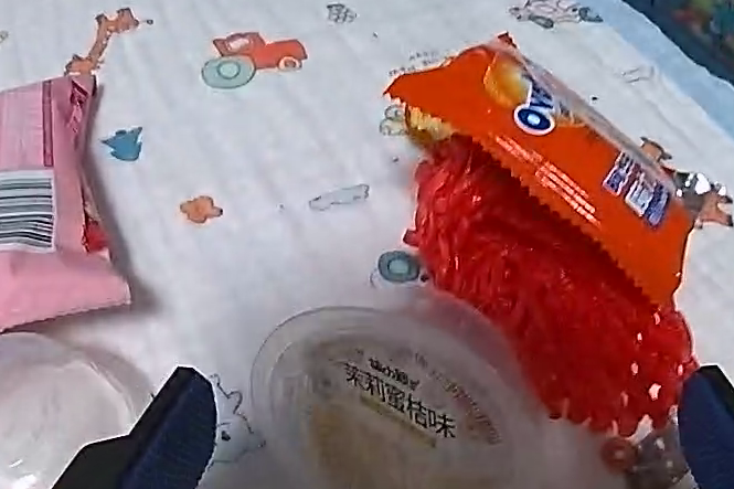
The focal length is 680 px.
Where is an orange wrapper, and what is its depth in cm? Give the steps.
Pixel: (496, 98)
Opposite edges: (444, 62), (684, 252)
Span in the image = sqrt((684 - 444)**2 + (252 - 62)**2) = 306 px
Actual span ~ 7.9 cm
Depth = focal length * actual span / span in the image = 680 * 7.9 / 306 = 17.6 cm
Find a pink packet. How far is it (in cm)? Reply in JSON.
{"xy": [4, 243], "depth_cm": 15.7}
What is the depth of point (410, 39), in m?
0.30
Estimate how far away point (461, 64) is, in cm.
17.7
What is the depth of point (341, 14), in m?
0.30
